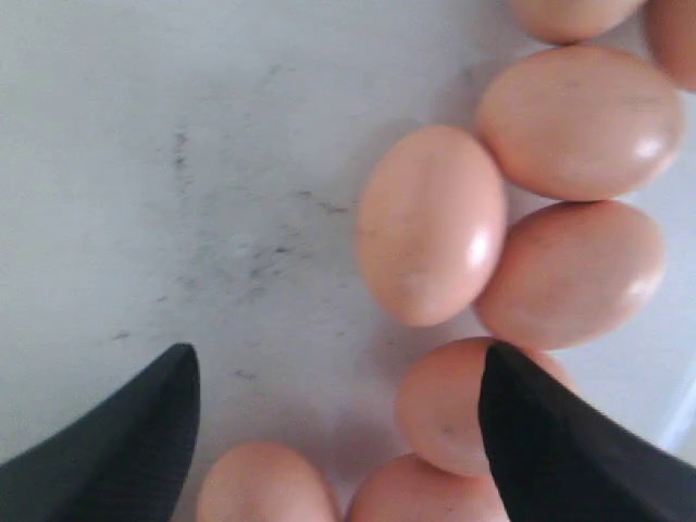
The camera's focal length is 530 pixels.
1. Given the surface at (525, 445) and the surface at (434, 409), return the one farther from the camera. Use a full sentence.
From the camera's viewpoint, the farther of the surface at (525, 445) and the surface at (434, 409) is the surface at (434, 409).
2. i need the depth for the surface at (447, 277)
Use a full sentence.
The camera sees the surface at (447, 277) at a depth of 5.4 inches.
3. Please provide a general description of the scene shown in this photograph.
Several smooth, pinkish-brown, egg-shaped objects rest on a pale surface marked with dark scuffs. They are gathered mostly toward the right and bottom of the view, and some are cut off by the edge of the photograph. Two dark gripper fingers extend into view from the lower corners.
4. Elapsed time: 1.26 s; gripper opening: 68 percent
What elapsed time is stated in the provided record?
1.26 s
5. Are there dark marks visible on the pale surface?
Yes, dark marks are visible on the pale surface.
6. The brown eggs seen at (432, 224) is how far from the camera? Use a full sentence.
The estimated depth of the brown eggs seen at (432, 224) from the camera is 5.3 inches.
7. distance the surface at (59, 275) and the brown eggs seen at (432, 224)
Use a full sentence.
The estimated distance from the brown eggs seen at (432, 224) to the surface at (59, 275) is 4.7 inches.
